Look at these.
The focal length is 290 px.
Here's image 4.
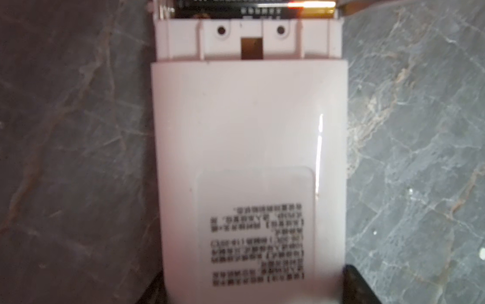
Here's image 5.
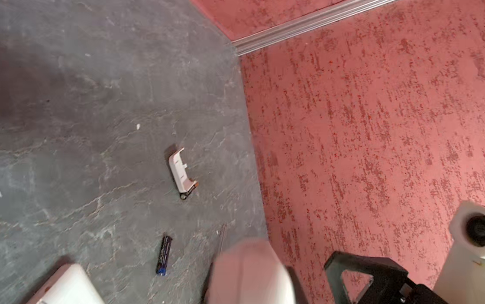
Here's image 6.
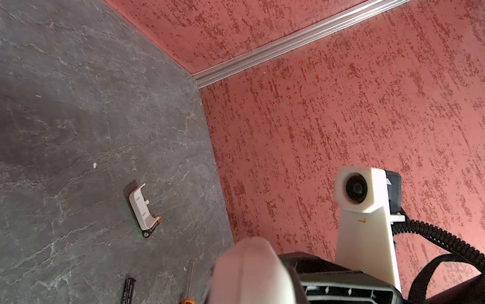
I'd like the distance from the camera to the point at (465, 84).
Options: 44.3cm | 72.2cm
72.2cm
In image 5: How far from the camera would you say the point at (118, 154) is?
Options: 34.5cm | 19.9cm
34.5cm
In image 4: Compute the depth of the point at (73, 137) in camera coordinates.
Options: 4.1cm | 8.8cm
8.8cm
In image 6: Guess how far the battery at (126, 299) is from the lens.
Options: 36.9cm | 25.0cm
36.9cm
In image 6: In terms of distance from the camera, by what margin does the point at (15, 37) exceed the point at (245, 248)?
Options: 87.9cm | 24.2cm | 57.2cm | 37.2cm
24.2cm
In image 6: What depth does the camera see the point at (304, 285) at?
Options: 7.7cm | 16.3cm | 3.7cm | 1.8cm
16.3cm
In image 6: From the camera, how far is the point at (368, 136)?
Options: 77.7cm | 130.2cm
77.7cm
